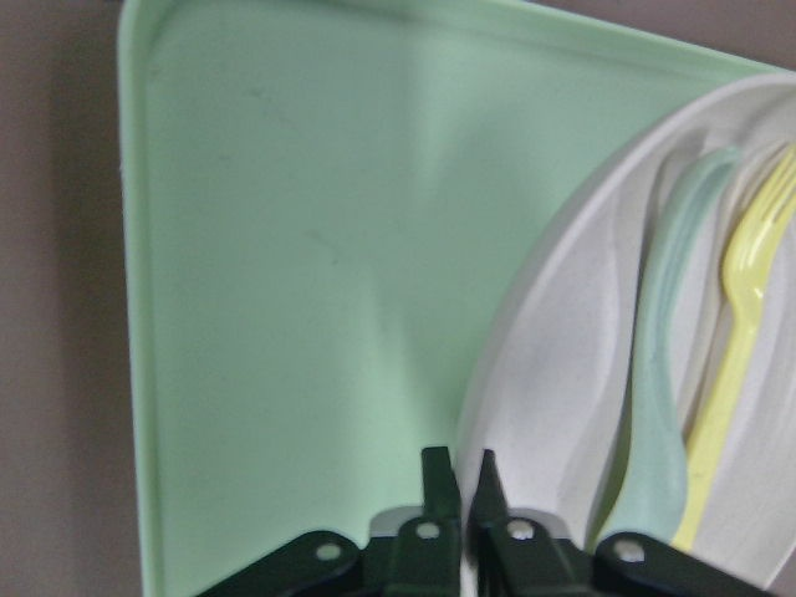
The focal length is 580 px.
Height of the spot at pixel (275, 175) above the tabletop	0mm
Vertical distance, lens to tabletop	202mm
